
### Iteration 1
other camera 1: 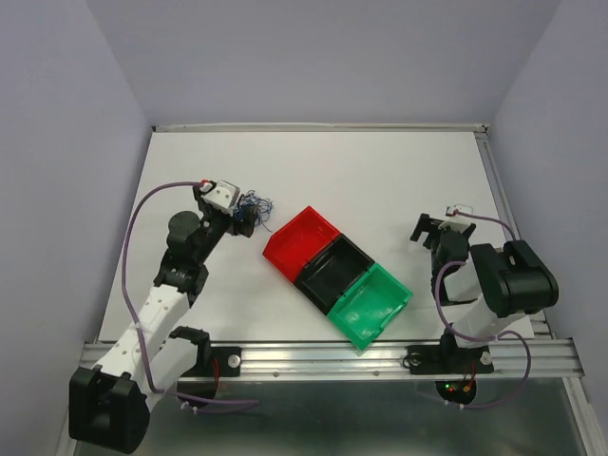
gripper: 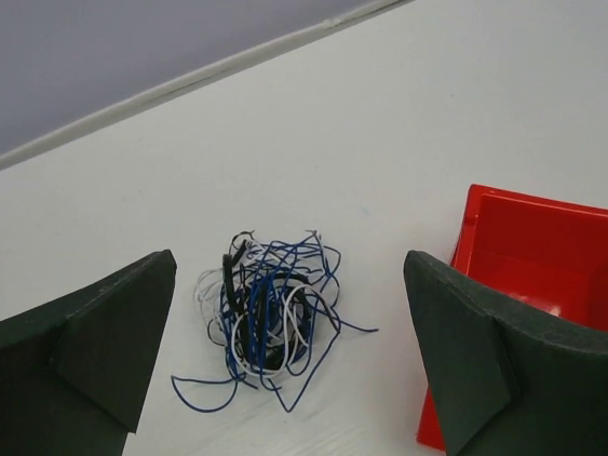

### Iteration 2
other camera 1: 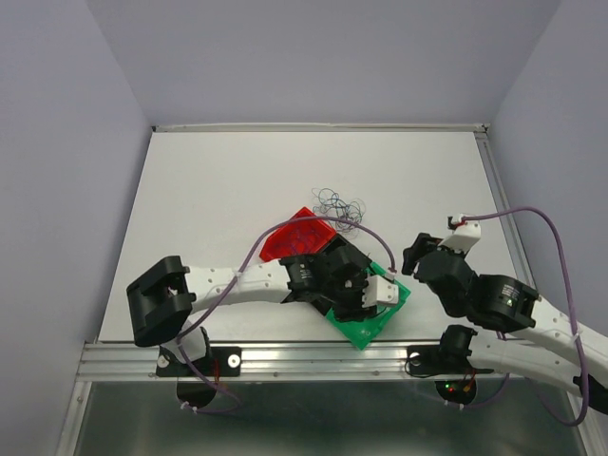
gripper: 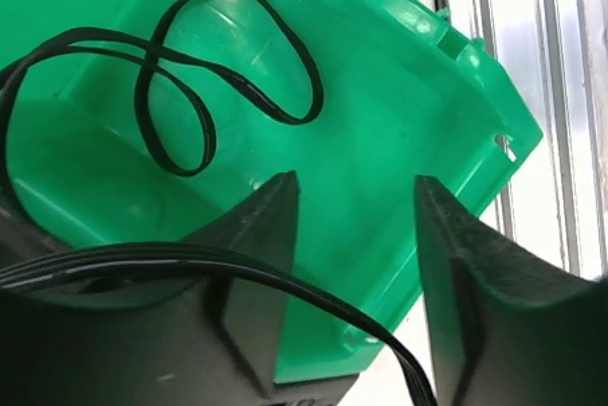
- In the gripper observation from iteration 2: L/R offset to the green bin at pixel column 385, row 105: 11 mm to the right
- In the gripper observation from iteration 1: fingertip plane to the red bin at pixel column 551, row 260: 100 mm
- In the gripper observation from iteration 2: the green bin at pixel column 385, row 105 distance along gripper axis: 70 mm
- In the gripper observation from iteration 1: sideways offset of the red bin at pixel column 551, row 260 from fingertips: 204 mm to the right
